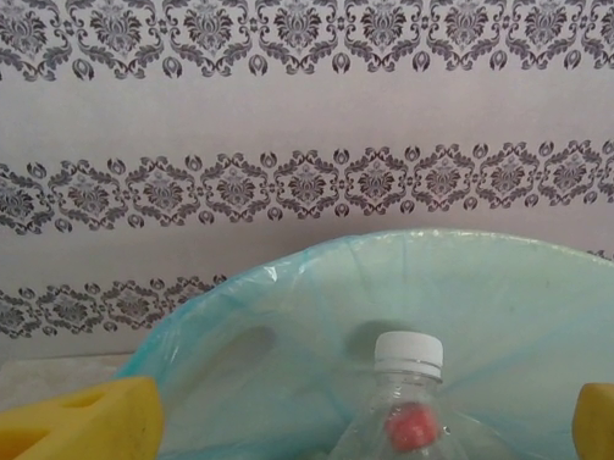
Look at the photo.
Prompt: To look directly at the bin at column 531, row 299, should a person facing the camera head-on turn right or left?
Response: left

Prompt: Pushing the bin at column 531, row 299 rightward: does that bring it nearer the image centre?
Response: no

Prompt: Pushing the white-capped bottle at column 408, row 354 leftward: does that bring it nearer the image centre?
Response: yes

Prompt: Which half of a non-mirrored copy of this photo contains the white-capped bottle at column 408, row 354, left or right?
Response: right

